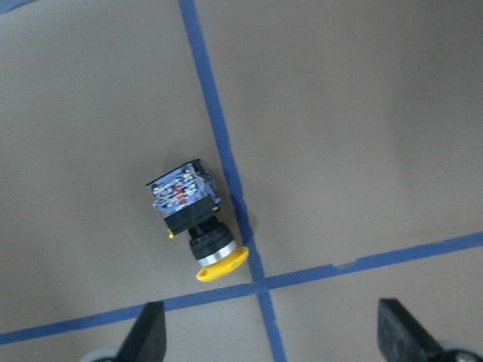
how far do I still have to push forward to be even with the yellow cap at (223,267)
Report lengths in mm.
Something like 61 mm.

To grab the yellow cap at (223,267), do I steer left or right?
The yellow cap at (223,267)? left.

